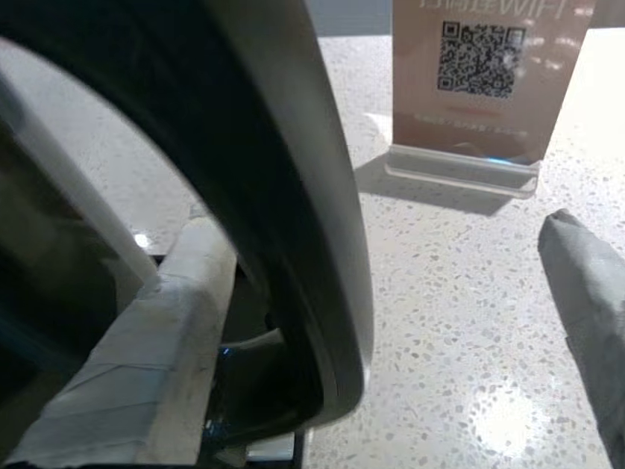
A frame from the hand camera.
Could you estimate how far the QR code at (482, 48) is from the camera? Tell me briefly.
The QR code at (482, 48) lies at roughly 26.1 cm from the camera.

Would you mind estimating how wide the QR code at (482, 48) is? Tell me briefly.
The estimated width of the QR code at (482, 48) is 4.3 cm.

